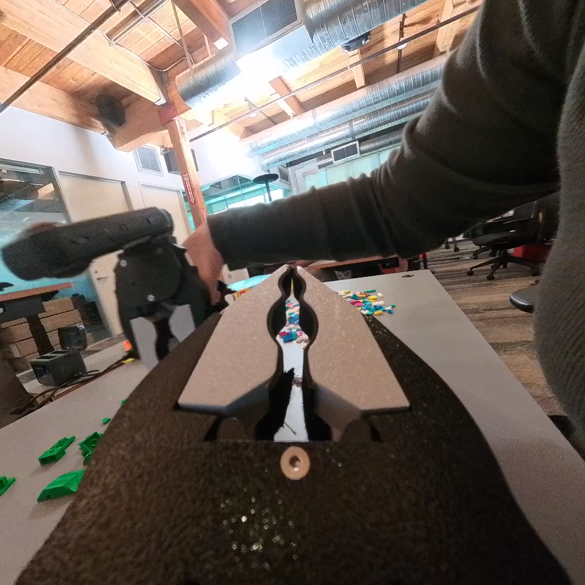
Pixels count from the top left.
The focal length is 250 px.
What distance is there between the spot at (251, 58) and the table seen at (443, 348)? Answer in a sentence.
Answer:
The distance is about 3.07m.
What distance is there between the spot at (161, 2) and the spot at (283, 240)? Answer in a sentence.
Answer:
The distance is about 3.76m.
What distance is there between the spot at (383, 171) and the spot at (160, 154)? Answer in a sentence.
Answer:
The distance is about 5.83m.
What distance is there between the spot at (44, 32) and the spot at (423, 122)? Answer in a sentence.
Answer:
The distance is about 3.75m.
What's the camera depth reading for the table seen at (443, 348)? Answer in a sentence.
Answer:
I'd say 0.30m.
